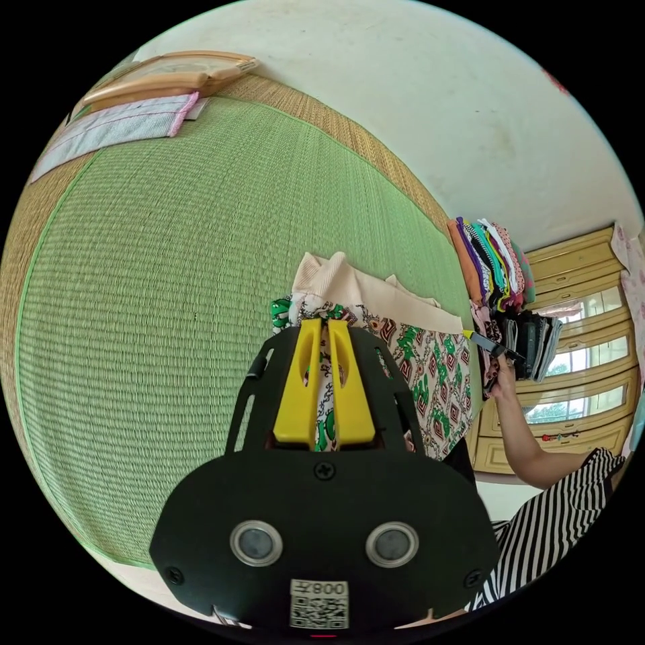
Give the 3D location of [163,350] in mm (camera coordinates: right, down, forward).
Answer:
(-169, 25, 155)

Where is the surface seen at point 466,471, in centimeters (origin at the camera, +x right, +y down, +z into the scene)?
(58.4, 59.8, 50.4)

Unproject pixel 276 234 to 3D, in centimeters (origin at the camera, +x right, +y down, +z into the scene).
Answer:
(-7.2, -13.7, 26.0)

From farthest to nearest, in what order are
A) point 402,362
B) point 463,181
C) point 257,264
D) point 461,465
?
point 463,181 → point 461,465 → point 402,362 → point 257,264

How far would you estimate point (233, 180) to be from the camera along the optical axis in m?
0.225

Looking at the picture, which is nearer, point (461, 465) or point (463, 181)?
point (461, 465)

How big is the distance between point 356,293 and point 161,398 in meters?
0.309

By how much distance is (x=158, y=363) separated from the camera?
149mm

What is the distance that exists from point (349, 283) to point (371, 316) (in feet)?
0.253

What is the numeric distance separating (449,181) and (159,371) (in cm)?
143.0

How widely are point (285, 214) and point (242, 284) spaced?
5.74 inches

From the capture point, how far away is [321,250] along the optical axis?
30.5cm

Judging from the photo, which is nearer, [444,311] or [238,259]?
[238,259]

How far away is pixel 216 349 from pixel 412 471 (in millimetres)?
208

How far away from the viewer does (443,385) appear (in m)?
0.487

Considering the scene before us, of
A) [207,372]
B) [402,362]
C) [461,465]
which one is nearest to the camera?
[207,372]

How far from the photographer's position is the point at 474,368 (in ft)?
2.591

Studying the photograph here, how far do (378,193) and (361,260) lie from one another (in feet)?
0.957

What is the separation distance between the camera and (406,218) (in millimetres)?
551

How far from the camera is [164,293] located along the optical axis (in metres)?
0.162

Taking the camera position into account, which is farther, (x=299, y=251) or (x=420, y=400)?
(x=420, y=400)

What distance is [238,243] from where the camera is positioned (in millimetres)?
223

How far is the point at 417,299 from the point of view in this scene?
47.4 centimetres
